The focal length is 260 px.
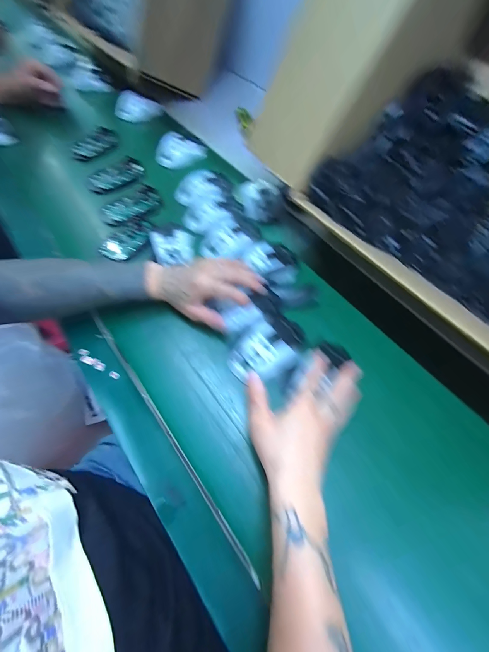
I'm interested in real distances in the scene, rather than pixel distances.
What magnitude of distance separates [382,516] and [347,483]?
0.291 feet

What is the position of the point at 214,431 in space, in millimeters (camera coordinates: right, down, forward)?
(-40, 141, 349)

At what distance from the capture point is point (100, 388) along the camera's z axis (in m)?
0.359

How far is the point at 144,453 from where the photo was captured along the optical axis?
333 millimetres

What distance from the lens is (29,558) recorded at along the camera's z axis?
20.4cm

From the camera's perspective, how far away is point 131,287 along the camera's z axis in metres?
0.376

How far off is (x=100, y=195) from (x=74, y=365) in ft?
1.599

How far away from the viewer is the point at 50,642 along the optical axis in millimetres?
184

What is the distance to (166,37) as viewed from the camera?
66.4cm

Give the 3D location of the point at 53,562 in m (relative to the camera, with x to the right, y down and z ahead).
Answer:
(-0.159, 0.198, 0.219)

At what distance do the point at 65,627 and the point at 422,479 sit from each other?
620 millimetres

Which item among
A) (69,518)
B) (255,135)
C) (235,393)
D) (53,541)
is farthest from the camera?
(255,135)

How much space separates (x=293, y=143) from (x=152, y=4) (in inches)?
17.07

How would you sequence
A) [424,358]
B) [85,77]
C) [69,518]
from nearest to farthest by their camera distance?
[69,518], [424,358], [85,77]

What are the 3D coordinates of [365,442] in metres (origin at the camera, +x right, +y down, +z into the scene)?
(0.291, 0.282, 0.633)

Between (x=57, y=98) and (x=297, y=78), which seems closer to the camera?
(x=297, y=78)

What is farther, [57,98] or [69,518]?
[57,98]

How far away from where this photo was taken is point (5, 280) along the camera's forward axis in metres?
0.309

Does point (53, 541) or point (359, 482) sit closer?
point (53, 541)

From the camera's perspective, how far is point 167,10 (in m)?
0.565

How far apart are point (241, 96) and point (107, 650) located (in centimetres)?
107.3

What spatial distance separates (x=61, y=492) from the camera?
250 mm

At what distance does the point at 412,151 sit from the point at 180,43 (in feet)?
2.453
